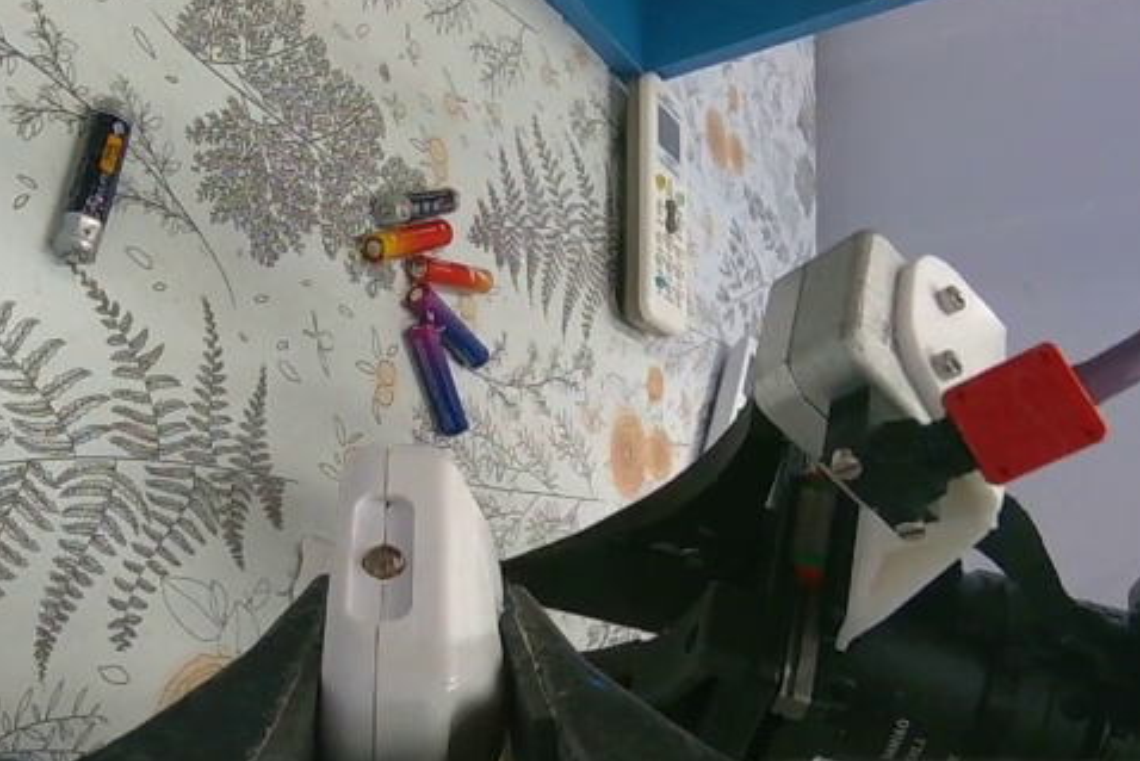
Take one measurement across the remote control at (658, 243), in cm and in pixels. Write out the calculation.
Actual span ~ 13.3 cm
Edges: (657, 332), (661, 82)
Span in pixels = sqrt((661 - 657)**2 + (332 - 82)**2) = 250 px
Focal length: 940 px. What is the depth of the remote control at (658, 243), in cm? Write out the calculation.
Distance from the camera = focal length * actual span / span in pixels = 940 * 13.3 / 250 = 50.0 cm
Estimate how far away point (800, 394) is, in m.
0.176
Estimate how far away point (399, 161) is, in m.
0.339
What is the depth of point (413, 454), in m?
0.119
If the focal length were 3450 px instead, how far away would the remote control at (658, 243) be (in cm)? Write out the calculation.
Distance from the camera = focal length * actual span / span in pixels = 3450 * 13.3 / 250 = 183.5 cm
